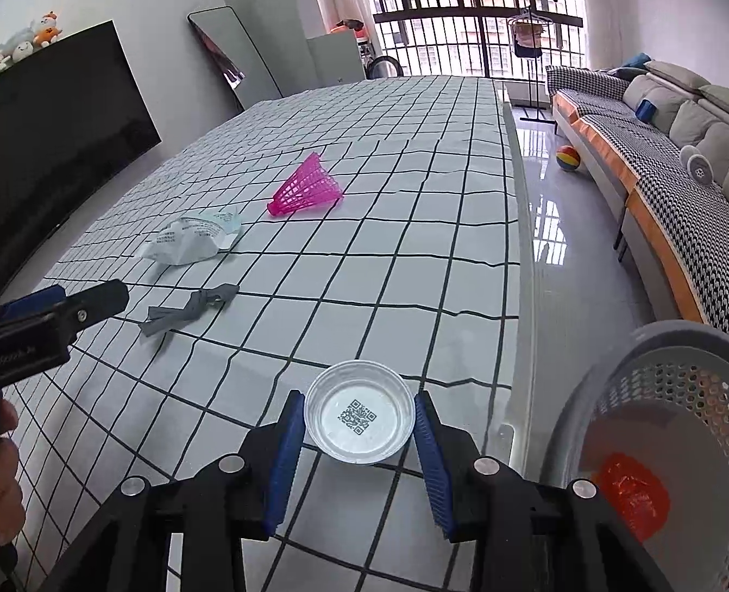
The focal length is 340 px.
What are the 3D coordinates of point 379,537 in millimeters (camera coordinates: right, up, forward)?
(7, -96, 108)

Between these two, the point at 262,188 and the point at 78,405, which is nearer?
the point at 78,405

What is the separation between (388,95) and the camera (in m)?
0.653

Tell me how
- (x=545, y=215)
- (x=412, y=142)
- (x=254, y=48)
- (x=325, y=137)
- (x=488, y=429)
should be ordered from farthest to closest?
(x=254, y=48) > (x=545, y=215) > (x=325, y=137) > (x=412, y=142) > (x=488, y=429)

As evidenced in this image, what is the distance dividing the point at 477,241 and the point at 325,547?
210 millimetres

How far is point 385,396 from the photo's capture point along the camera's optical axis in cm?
12.4

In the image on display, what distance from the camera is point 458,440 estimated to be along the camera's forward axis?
88mm

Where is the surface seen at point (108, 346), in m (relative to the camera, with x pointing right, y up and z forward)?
(-0.232, -0.040, 0.235)

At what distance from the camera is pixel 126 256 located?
0.361 meters

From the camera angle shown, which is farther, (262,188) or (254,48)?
(254,48)

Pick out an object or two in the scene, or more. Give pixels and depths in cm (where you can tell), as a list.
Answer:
- grey basket [726,406]
- table [411,259]: 22.6 cm

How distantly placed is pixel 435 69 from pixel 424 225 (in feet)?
12.778

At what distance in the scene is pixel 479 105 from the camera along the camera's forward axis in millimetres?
499

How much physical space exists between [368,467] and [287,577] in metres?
0.063

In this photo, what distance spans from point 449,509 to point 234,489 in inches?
2.02

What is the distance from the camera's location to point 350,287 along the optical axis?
22.0 centimetres

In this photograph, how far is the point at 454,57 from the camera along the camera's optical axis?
2942 millimetres

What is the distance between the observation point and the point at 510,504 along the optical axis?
5.8 cm
